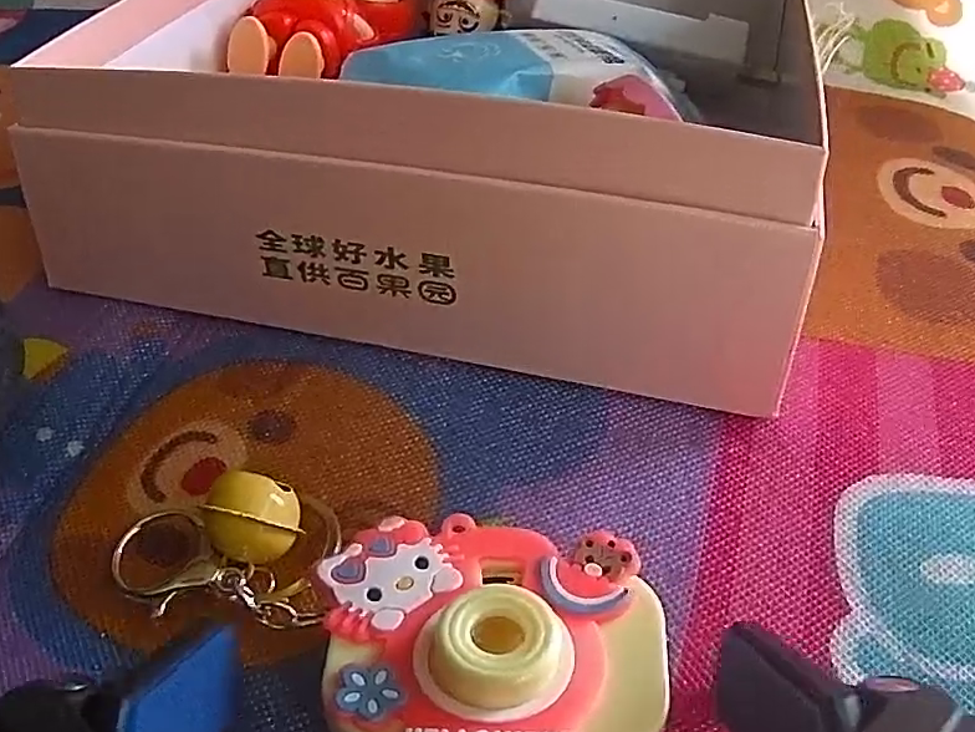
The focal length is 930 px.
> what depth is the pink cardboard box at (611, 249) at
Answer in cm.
18.7cm.
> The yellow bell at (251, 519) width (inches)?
0.7in.
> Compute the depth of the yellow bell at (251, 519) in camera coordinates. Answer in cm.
16.7cm.
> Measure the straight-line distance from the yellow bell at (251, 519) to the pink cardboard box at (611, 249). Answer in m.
0.089m.
